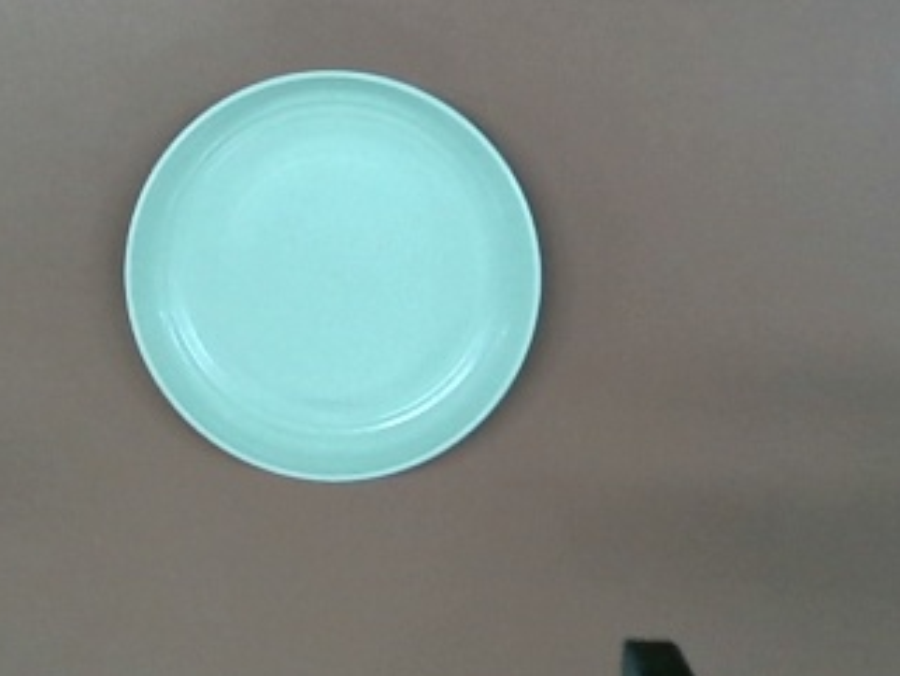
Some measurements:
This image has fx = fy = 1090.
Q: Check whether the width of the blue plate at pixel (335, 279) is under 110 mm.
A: No
